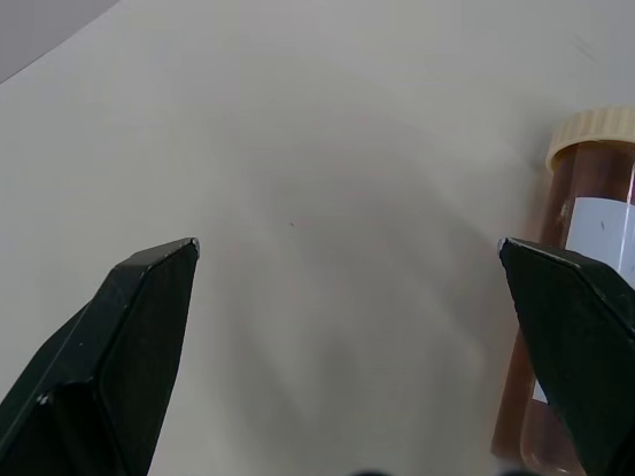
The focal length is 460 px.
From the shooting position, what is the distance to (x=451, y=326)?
141 millimetres

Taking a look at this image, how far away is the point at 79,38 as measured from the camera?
23.2 cm

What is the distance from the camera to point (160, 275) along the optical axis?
7.9cm

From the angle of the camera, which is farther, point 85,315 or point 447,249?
point 447,249

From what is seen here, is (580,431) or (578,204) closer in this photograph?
(580,431)

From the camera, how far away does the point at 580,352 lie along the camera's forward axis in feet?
0.245

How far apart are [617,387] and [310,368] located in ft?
0.299

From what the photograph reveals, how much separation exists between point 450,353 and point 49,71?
0.233 m

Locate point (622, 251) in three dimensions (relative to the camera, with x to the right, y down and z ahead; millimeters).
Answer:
(83, 4, 123)

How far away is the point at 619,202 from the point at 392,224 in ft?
0.219

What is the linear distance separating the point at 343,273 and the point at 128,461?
0.096m

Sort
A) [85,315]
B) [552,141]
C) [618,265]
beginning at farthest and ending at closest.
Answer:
[552,141] > [618,265] > [85,315]

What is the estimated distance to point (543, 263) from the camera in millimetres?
86

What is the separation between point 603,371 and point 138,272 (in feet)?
0.248

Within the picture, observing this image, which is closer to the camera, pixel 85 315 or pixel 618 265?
pixel 85 315

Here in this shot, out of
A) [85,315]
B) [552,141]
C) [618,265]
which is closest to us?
[85,315]

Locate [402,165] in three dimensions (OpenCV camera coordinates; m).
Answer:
(0.031, -0.026, 0.165)

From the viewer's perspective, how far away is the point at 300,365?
14.4 centimetres

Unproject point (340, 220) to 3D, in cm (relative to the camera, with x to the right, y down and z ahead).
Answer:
(0.8, -0.6, 16.1)

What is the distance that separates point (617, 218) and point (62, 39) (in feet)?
0.841

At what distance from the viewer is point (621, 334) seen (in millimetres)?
66

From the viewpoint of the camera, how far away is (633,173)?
0.127 m

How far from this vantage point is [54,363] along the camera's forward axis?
61 millimetres
